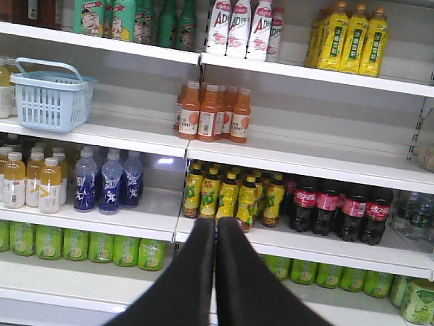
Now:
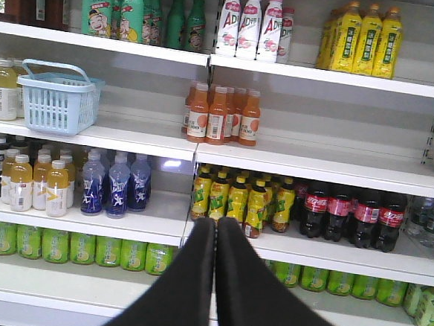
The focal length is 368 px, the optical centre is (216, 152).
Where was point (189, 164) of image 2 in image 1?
[181, 161]
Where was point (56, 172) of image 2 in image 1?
[49, 169]
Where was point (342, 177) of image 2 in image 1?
[330, 172]
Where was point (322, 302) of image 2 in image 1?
[311, 295]
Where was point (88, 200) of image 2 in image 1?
[81, 197]
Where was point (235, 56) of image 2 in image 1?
[225, 54]
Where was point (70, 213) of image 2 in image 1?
[63, 209]
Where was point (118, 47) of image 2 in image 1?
[110, 45]
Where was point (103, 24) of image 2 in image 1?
[95, 23]
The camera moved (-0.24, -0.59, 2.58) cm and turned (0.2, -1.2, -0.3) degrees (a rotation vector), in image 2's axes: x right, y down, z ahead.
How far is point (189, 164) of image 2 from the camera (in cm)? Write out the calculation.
Same point in image 1: (181, 161)
Lens distortion: small
With the camera's turn undone = (181, 161) rotated by (-0.2, 1.2, 0.3) degrees = (189, 162)
Parallax in y = 162 - 164 = -2 px, too small to triangulate
Depth ≈ 150.8 cm
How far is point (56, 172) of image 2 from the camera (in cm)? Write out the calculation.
Same point in image 1: (49, 169)
Lens distortion: small
With the camera's turn undone = (49, 169) rotated by (-0.2, 1.2, 0.3) degrees = (58, 169)
Parallax in y = 169 - 172 = -3 px, too small to triangulate
Depth ≈ 118.8 cm
